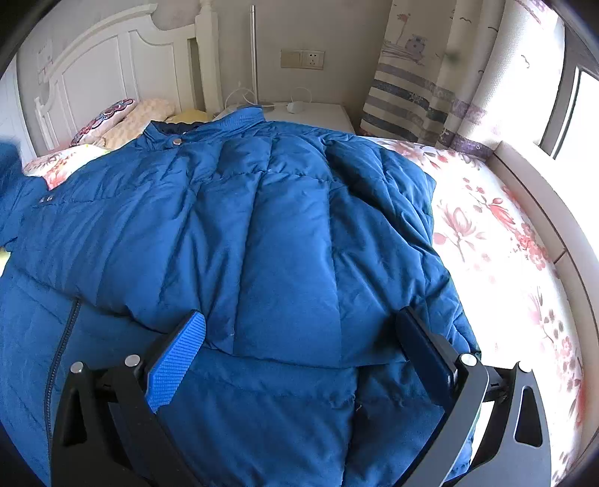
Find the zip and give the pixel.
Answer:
(63, 338)

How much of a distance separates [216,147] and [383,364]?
0.22 m

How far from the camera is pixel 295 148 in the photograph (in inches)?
7.45

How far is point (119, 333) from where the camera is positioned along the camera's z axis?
0.303ft

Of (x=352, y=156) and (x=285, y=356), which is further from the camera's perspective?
(x=352, y=156)

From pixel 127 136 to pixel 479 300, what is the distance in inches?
39.00

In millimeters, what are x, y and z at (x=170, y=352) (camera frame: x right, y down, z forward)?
(-49, 38, 70)

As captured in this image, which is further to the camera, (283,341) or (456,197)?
(456,197)

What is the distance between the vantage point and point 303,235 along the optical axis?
12.6 centimetres

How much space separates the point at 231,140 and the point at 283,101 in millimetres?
817

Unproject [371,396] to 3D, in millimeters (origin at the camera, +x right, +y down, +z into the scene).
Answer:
(31, 66, 85)

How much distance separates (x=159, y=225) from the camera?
129 mm

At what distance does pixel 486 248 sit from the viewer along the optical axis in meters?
0.17

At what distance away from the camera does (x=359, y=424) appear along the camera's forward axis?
0.08 metres

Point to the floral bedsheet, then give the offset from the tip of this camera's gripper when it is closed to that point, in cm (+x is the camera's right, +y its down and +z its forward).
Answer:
[498,240], offset (21.1, -4.6, 5.3)

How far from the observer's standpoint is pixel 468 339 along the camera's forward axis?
88mm

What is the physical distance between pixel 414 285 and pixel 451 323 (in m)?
0.03

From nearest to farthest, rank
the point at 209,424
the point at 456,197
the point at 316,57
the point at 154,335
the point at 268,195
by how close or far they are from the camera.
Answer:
the point at 209,424 → the point at 154,335 → the point at 268,195 → the point at 456,197 → the point at 316,57

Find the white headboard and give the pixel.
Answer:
[105,67]

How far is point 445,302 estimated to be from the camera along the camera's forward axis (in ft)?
0.32

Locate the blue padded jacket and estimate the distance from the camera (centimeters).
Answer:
(270, 232), 12.7 centimeters
